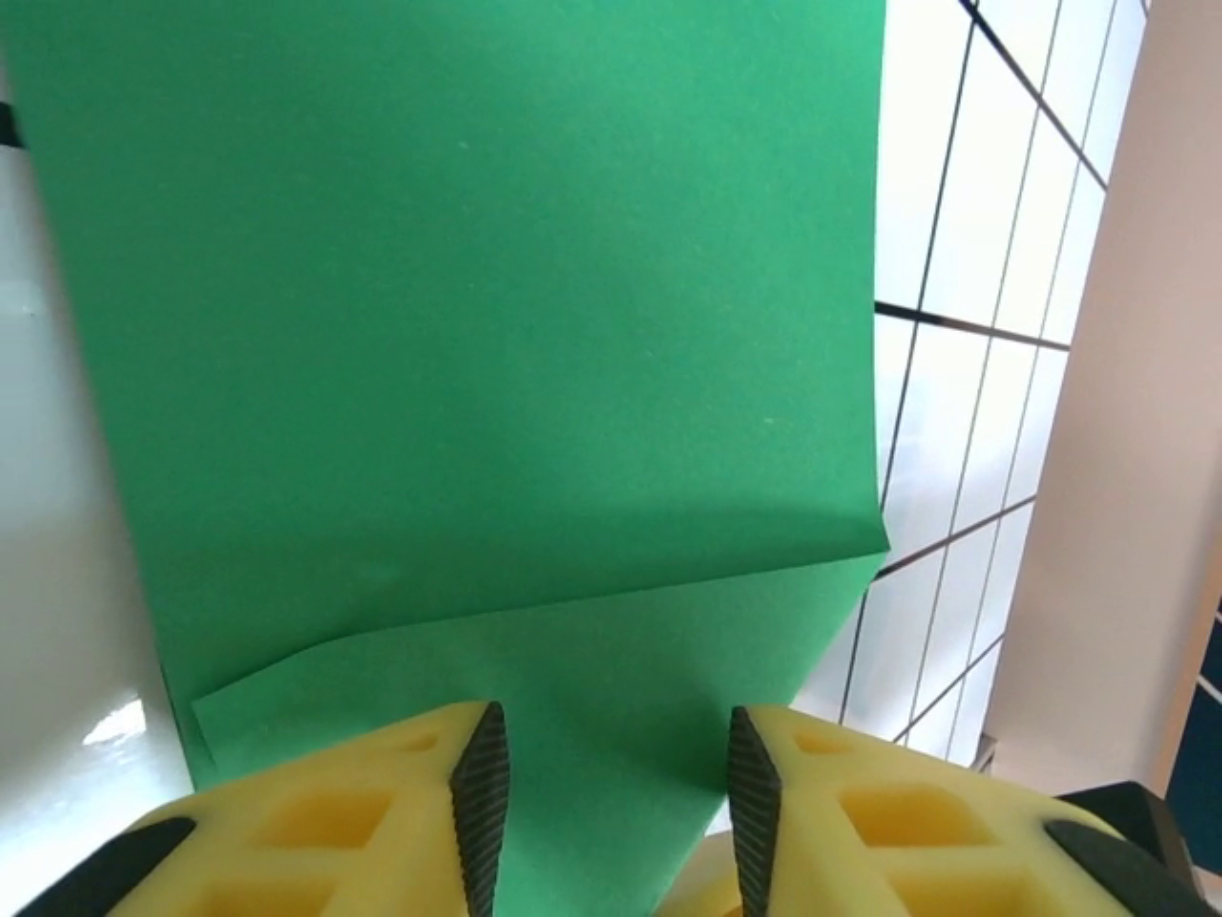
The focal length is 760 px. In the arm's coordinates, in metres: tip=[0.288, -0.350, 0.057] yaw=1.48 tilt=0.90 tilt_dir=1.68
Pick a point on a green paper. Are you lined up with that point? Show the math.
Green paper: at (472, 300)
Spot straight below the gripper: (502, 676)
Offset right in the picture ≈ 0.010 m (as if seen from straight overhead; perspective puts the point's pixel left of the landing spot)
Offset up in the picture ≈ 0.051 m
Picture right, in the arm's axes = (cos(yaw), sin(yaw)) = (cos(1.48), sin(1.48)) = (0.091, 0.996)
Picture up, in the arm's axes = (-sin(yaw), cos(yaw)) = (-0.996, 0.091)
Move = offset right × picture right + offset up × picture up = 0.010 × (0.091, 0.996) + 0.051 × (-0.996, 0.091) = (-0.050, 0.015) m
Target = tip + move = (0.288, -0.350) + (-0.050, 0.015) = (0.238, -0.335) m
Length of the move = √((-0.050)² + 0.015²) = 0.052 m
Lined up (within 0.02 m)? 0.052 ≥ 0.02, so no
